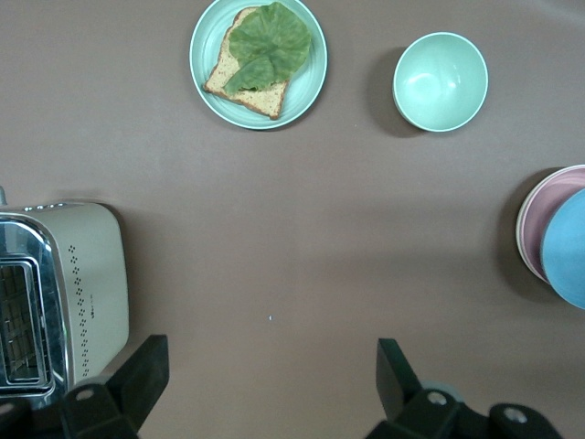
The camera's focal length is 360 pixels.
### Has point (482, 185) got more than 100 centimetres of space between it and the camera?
nope

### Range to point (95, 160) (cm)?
The depth is 54 centimetres.

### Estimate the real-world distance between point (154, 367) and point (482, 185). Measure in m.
About 0.57 metres, straight-line.

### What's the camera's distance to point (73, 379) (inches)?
17 inches, roughly.

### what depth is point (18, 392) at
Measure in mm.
Roughly 427 millimetres.

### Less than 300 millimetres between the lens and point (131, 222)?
nope

